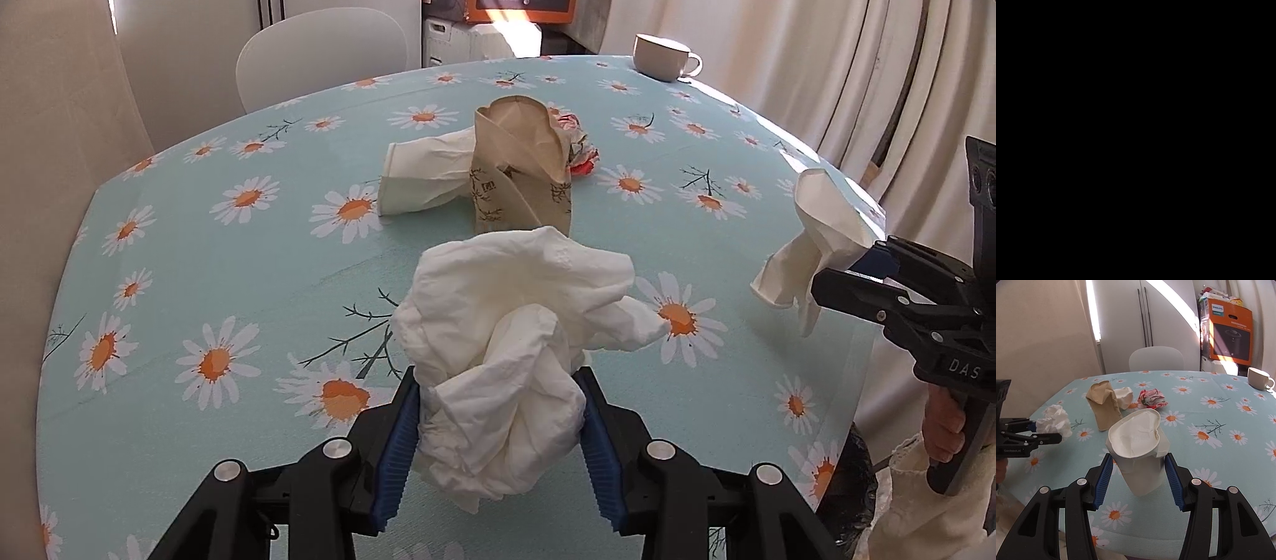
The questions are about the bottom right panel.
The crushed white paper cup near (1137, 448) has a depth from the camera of ninety-nine millimetres.
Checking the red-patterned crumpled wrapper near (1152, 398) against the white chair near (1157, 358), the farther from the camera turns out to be the white chair.
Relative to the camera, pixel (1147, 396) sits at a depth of two hundred seventy-nine millimetres.
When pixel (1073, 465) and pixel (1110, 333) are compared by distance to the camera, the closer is pixel (1073, 465).
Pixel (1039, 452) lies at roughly two hundred twenty-seven millimetres from the camera.
